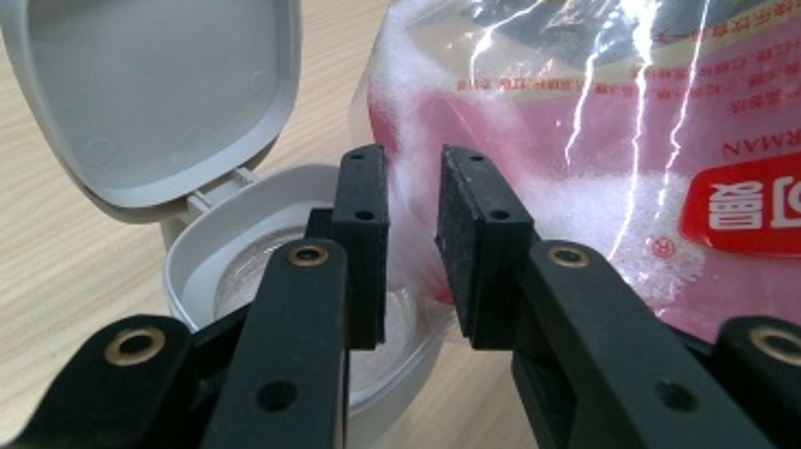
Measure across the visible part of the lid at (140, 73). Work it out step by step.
Actual span ≈ 7.8 cm
Opposite edges: (16, 73), (297, 73)
Apparent span = 297 - 16 = 281 px
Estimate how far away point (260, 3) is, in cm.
14.0
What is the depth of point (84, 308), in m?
0.22
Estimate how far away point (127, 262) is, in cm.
24.3
